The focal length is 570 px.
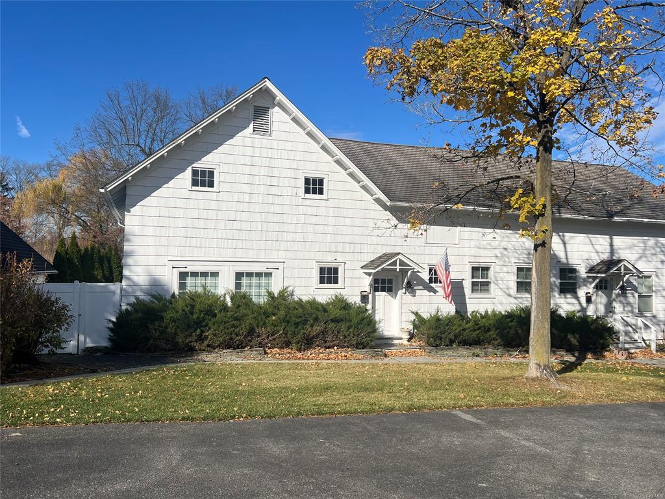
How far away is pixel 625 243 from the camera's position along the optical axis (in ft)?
68.6

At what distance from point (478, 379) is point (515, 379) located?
74cm

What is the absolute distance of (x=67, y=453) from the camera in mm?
6391

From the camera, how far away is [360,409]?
349 inches

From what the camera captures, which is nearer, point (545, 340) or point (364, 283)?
point (545, 340)

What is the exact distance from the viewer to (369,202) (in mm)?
18266

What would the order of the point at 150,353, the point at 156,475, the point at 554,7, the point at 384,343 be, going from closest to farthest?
1. the point at 156,475
2. the point at 554,7
3. the point at 150,353
4. the point at 384,343

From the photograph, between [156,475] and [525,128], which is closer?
[156,475]

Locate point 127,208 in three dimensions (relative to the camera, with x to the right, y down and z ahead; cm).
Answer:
(-557, -112, 1557)

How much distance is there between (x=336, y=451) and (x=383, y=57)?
8439 mm

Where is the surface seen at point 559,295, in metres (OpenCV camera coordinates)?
(7.94, 1.60, 20.02)

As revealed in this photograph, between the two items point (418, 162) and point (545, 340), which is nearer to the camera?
point (545, 340)

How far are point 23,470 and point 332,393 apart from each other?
211 inches

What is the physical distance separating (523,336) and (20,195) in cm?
3551

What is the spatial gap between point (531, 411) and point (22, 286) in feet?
32.0

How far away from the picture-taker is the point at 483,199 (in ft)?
62.4

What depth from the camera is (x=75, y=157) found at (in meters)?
38.4

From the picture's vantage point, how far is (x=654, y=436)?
25.7 ft

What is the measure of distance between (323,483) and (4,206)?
4405 cm

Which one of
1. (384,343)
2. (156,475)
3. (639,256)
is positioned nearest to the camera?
(156,475)

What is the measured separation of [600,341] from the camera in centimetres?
1775

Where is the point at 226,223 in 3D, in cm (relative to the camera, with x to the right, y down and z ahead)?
(-306, -74, 1662)

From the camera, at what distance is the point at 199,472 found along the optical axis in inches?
230
